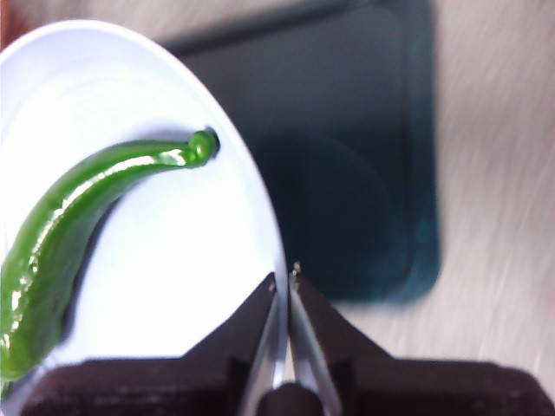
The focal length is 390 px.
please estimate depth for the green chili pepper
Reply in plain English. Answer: The green chili pepper is at a depth of 15.9 cm.
